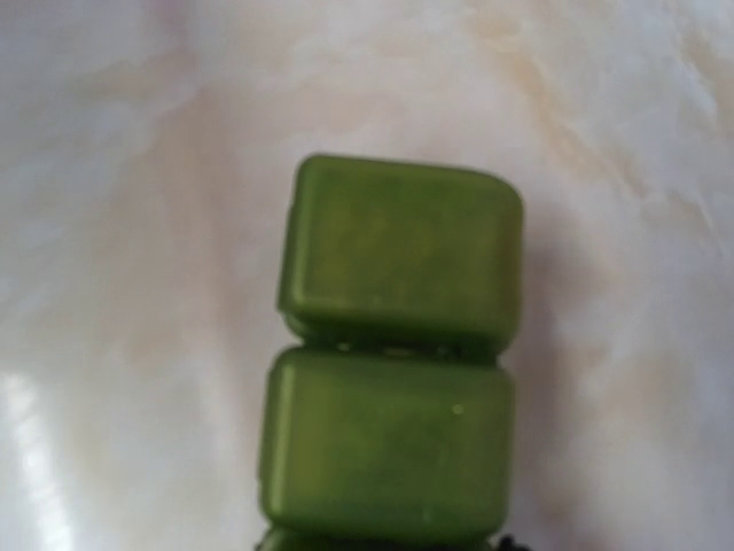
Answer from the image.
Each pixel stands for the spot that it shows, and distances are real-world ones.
**How far is the spot at pixel <32, 96> to the spot at pixel <198, 41>? Reply in plain English.**
approx 4.6 cm

**How far is the spot at pixel <436, 23> to the spot at pixel <200, 479>? Reply in plain English.**
approx 11.8 cm

**How far is the spot at pixel <134, 114> to the spot at pixel <79, 138>? Reply in plain English.**
approx 1.5 cm

**More than 7 cm between the camera and the spot at pixel <731, 239>?**
Yes.

